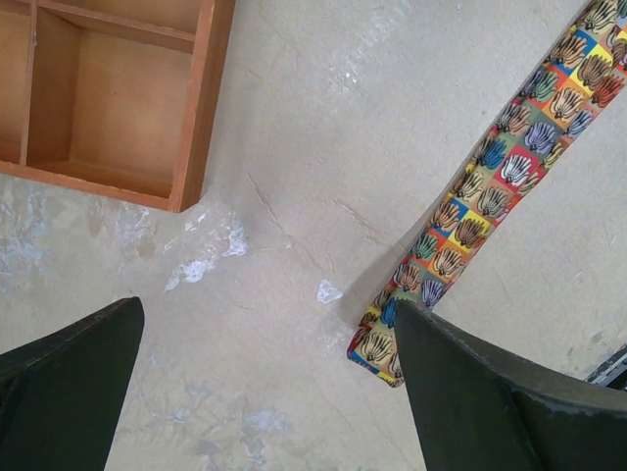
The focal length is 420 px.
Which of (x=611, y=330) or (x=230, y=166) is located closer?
(x=230, y=166)

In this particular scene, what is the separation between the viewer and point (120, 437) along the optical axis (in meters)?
0.311

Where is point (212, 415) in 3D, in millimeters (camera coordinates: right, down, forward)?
(-76, 133, 308)

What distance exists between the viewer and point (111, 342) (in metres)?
0.117

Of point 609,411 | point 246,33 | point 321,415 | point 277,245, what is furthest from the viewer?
point 321,415

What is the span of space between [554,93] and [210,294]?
247mm

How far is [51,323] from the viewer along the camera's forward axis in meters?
0.289

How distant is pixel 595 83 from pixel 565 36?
0.032m

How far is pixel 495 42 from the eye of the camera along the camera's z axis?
0.839ft

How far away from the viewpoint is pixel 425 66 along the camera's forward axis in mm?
257

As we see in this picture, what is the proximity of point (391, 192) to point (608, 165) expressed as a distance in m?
0.136

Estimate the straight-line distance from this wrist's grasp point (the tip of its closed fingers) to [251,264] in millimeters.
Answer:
138

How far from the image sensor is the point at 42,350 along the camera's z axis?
0.090 m

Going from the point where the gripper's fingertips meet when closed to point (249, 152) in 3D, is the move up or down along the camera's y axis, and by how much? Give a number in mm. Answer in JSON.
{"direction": "up", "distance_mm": 77}

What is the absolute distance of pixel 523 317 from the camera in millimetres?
296

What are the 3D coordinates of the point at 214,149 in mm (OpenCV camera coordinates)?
(-63, -54, 265)

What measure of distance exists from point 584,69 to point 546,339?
0.174m

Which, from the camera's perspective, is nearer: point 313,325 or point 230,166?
point 230,166

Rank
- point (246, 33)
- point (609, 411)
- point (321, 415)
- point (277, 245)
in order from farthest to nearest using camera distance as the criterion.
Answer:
point (321, 415), point (277, 245), point (246, 33), point (609, 411)

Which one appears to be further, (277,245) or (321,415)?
(321,415)

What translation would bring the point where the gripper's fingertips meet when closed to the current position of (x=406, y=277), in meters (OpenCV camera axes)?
(0.072, 0.000, 0.111)

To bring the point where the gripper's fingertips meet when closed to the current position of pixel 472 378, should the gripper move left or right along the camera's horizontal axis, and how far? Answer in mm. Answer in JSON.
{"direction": "right", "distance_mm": 49}

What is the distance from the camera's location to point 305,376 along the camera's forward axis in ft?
0.992

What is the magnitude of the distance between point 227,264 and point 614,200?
0.830ft

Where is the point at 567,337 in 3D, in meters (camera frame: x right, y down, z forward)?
(0.175, 0.070, 0.300)

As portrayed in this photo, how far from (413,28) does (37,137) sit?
0.224 meters

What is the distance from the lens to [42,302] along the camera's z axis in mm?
285
